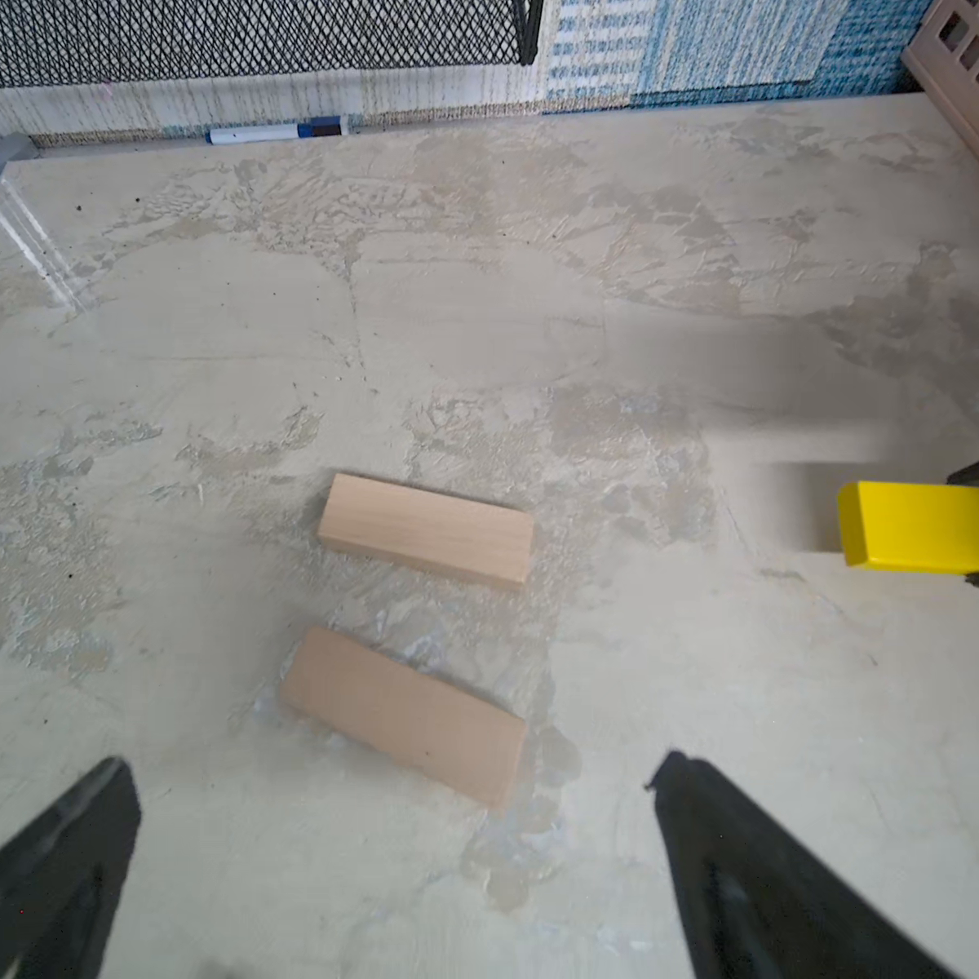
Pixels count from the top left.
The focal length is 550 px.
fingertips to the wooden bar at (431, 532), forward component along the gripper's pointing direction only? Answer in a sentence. Along the gripper's pointing direction, the wooden bar at (431, 532) lies ahead of the fingertips by 5.5 in.
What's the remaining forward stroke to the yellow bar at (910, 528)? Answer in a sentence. The approach depth from the fingertips to the yellow bar at (910, 528) is about 4.4 in.
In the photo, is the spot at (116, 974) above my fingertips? No.
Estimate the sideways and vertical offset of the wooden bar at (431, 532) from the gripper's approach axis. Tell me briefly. Move 0.3 in to the right and 1.5 in down.
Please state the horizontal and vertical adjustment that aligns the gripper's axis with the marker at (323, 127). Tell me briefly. You'd move 2.6 in to the left and 4.7 in up.
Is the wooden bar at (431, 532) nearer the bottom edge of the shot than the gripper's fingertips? No.
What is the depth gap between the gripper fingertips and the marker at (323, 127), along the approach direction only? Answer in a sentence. The gripper's remaining advance to be level with the marker is 15.8 in.
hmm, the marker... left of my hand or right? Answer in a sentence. For alignment with the marker, the direction of travel is left.
